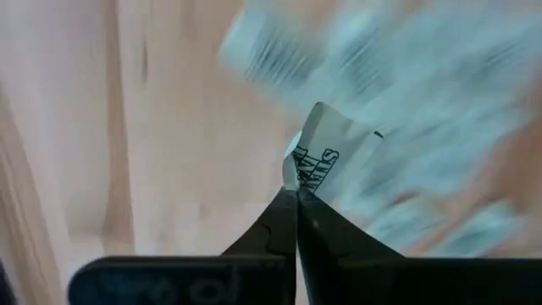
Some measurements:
Does point <262, 102> or point <216, 207> sit farther from the camera?
point <216, 207>

Camera distance of point <413, 97>? Report lengths in cm. No need to be exact.
14

Are the camera and point <381, 251> separated by more than 10 cm?
Nope.

From the camera, how far is point <86, 252>? Report lengths in cm. No need to be exact.
18

Please tell me the depth of point <31, 235> as seen from the camera. Report lengths in cm. No need to be exact.
18

